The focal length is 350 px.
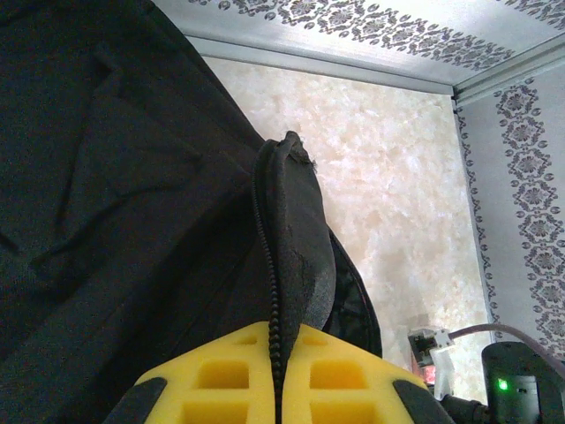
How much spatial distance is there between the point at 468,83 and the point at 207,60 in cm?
54.7

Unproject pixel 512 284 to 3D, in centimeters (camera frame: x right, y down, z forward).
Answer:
(46.4, 13.7, 67.5)

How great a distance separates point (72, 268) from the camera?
0.903ft

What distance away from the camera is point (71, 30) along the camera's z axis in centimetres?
31.2

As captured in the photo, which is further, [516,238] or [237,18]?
[516,238]

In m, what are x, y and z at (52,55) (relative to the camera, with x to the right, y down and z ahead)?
(-0.198, -0.141, 0.303)

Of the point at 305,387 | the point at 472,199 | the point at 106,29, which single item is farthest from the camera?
the point at 472,199

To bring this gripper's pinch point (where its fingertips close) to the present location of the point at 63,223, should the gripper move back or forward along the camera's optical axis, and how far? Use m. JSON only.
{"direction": "forward", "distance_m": 0.185}

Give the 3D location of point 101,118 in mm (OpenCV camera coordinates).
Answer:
(-155, -85, 306)

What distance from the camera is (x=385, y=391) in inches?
2.37

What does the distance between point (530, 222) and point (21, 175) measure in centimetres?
77.2

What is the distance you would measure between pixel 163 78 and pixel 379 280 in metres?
0.389

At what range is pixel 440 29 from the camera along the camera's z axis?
50.0 centimetres

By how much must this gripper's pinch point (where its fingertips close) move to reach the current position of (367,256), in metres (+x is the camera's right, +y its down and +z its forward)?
(0.132, 0.026, 0.412)

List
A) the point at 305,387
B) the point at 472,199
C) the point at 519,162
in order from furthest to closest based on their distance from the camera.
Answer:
1. the point at 472,199
2. the point at 519,162
3. the point at 305,387

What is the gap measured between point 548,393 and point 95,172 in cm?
42.8

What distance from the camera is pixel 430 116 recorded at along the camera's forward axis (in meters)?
0.624

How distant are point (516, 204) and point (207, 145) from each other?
61.8cm

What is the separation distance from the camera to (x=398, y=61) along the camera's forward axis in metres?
0.577

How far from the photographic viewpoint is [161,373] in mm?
66

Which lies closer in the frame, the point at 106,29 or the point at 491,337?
the point at 106,29

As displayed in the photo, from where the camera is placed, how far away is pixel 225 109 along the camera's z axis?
0.351 meters

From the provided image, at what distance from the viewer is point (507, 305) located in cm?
68.6

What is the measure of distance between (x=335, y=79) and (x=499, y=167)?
402 millimetres

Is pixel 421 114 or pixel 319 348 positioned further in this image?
pixel 421 114

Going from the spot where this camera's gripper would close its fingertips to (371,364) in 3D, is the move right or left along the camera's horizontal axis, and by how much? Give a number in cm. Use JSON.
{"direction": "right", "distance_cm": 1.8}

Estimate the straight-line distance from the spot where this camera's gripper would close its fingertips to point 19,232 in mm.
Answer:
259
